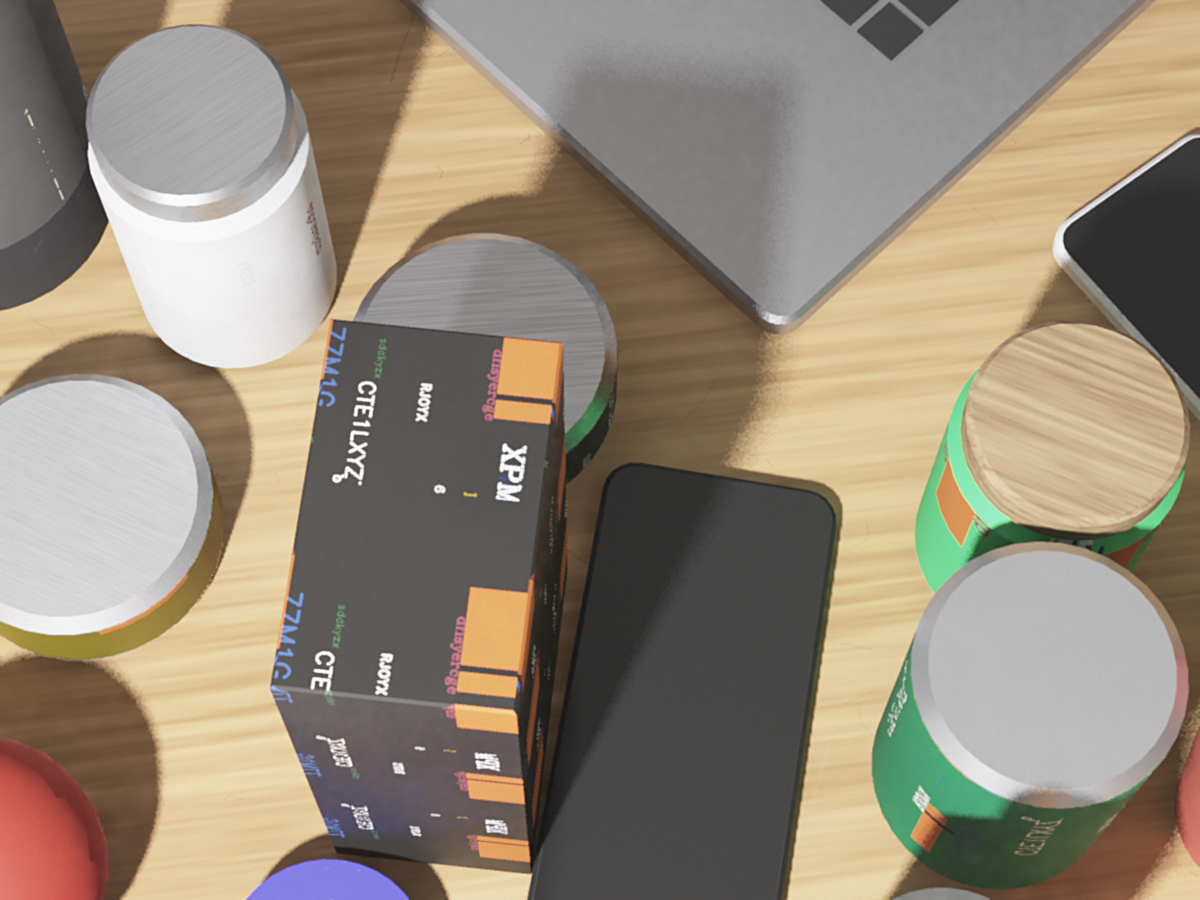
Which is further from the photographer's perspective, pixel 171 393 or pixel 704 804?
pixel 171 393

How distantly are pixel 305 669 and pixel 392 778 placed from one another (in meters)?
0.08

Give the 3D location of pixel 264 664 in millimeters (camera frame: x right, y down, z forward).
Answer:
(-104, 67, 783)

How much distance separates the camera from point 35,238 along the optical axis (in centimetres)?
79.8

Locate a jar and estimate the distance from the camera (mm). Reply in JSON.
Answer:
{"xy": [212, 194], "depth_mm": 714}

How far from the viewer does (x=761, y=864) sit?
2.468ft

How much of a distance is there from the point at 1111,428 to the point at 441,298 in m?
0.22

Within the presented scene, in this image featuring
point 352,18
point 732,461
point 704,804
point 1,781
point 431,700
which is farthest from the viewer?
point 352,18

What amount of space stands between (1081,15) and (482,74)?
0.672 feet

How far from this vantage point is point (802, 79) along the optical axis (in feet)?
2.78

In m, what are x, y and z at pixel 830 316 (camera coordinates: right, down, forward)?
(0.076, -0.044, 0.828)

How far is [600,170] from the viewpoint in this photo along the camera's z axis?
83.6cm

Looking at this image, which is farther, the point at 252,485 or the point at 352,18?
the point at 352,18

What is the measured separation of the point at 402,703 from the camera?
1.960 feet

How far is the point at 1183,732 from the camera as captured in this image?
0.78 metres

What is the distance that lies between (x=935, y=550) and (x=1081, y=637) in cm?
9.8

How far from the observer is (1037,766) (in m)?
0.66

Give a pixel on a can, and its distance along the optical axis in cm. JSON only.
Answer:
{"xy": [1026, 714], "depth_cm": 66.4}

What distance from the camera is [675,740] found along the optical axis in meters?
0.77
